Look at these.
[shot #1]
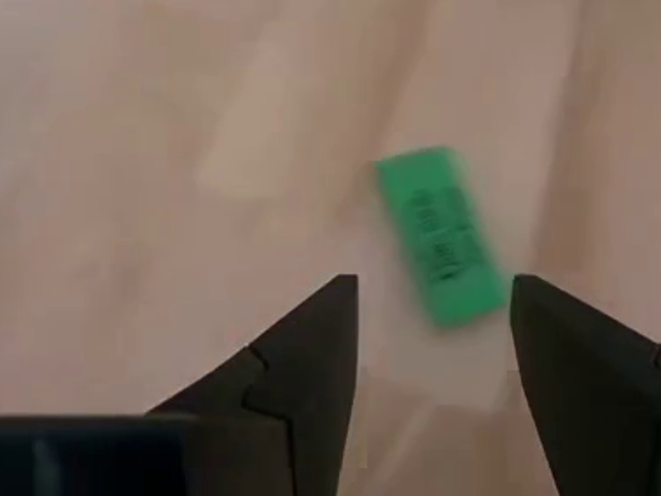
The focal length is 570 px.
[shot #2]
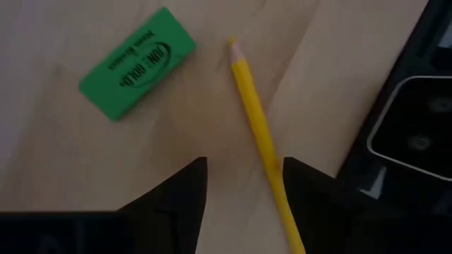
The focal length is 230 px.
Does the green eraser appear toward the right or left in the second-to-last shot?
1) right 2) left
1) right
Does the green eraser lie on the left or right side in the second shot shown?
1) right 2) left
2) left
